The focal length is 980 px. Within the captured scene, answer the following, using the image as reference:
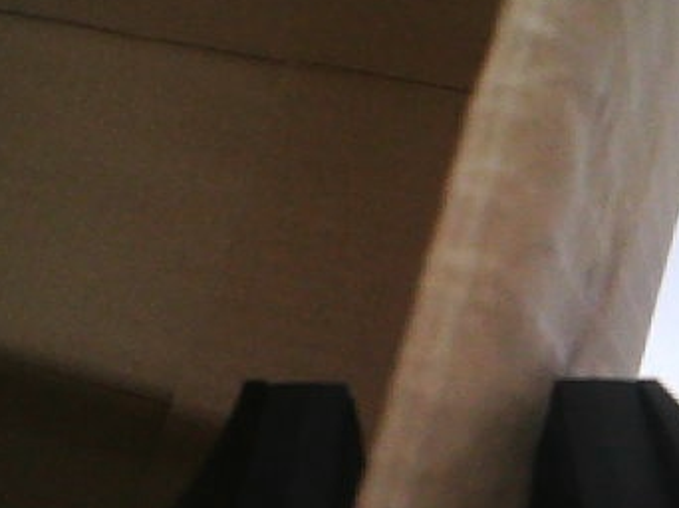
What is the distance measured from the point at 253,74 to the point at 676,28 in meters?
0.23

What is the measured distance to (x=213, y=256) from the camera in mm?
365

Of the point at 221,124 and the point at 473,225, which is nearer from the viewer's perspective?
the point at 473,225

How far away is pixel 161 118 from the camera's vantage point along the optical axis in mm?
384

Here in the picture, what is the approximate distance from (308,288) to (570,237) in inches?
9.96

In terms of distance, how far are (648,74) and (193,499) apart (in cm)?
9.0

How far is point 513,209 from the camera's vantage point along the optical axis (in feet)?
0.29

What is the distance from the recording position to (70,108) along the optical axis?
1.298 feet

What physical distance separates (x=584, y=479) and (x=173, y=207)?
0.30m

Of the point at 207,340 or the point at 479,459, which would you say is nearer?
the point at 479,459

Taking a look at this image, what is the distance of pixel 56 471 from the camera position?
0.36m

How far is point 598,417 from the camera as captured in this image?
0.326 feet

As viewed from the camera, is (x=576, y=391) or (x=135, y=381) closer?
(x=576, y=391)

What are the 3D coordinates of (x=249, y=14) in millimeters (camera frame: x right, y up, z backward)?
(-32, 84, -344)

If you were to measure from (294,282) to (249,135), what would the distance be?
0.06 metres

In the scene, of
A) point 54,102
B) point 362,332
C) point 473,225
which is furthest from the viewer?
point 54,102

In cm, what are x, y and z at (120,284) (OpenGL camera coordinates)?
(-7.9, -1.1, -37.2)

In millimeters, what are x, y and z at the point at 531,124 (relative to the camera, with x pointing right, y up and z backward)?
(17, 12, -88)

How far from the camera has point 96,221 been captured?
38.1cm

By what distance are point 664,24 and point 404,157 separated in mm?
211

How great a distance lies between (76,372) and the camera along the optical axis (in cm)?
36.6

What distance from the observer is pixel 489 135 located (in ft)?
0.28

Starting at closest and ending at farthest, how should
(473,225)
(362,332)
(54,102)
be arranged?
(473,225)
(362,332)
(54,102)
